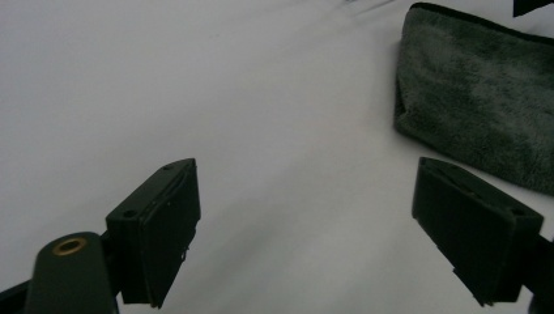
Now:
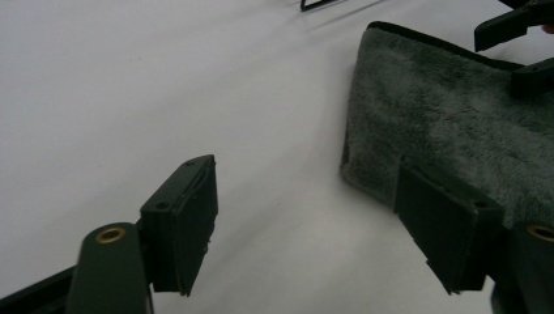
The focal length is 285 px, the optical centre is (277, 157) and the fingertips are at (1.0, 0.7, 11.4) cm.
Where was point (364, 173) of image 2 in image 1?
[420, 117]
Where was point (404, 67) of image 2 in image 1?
[444, 41]
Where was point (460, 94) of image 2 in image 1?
[496, 64]
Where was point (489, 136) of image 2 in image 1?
[524, 97]
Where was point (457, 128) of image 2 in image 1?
[496, 90]
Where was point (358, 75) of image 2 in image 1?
[405, 46]
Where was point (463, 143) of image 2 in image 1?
[501, 101]
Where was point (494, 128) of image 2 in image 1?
[528, 91]
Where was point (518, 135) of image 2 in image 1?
[551, 96]
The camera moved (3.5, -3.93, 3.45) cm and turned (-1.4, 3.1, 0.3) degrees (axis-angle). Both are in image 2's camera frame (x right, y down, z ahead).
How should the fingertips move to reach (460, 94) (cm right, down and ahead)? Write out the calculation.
Same point in image 1: (496, 64)
Lens distortion: small
Without the rotation = (496, 64) rotated by (1.4, -3.1, -0.3) degrees = (474, 59)
Parallax in y = 59 - 94 = -35 px
Pixels from centre = 59 - 157 = -98 px
Depth = (focal length * move down - pixels from centre * move ahead) / parallax = (285 * (-3.93) - (-98) * 3.45) / (-35) = (-1120.05 - (-338.1)) / (-35) = -781.95 / (-35) = 22.3 cm
Right of the camera ~ 14.5 cm
Down from the camera ~ -4.9 cm
From the fingertips = (right, down, depth) - fingertips = (14.5, -4.9, 22.3) - (1.0, 0.7, 11.4) = (13.5, -5.6, 10.9) cm
Is that point where the fingertips would close? no
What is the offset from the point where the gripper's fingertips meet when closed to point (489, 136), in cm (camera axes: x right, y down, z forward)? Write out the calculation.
Same point in image 1: (524, 97)
Lens distortion: small
Without the rotation = (524, 97) rotated by (1.4, -3.1, -0.3) degrees = (499, 91)
Parallax in y = 91 - 136 = -45 px
Pixels from centre = 91 - 157 = -66 px
Depth = (focal length * move down - pixels from centre * move ahead) / parallax = (285 * (-3.93) - (-66) * 3.45) / (-45) = (-1120.05 - (-227.7)) / (-45) = -892.35 / (-45) = 19.8 cm
Right of the camera ~ 14.9 cm
Down from the camera ~ -1.4 cm
From the fingertips = (right, down, depth) - fingertips = (14.9, -1.4, 19.8) - (1.0, 0.7, 11.4) = (13.9, -2.1, 8.4) cm
Is that point where the fingertips would close? no
